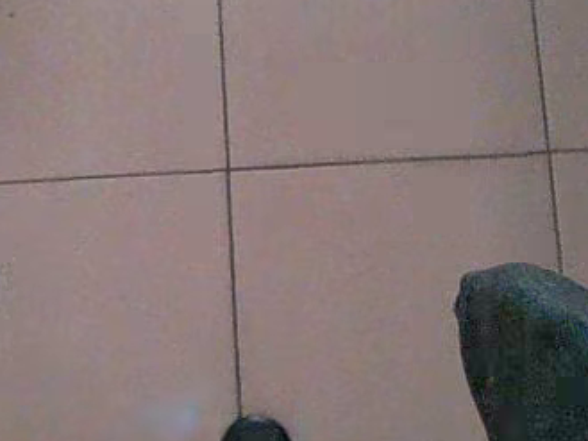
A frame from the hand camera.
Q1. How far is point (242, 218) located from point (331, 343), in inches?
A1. About 5.7 inches

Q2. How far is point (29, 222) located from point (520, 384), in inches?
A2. About 25.8 inches

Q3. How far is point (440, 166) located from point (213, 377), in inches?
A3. About 11.5 inches

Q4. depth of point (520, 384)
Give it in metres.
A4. About 0.089 metres

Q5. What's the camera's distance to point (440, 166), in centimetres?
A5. About 72.1 centimetres

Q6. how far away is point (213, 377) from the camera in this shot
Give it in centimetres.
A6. About 67.1 centimetres

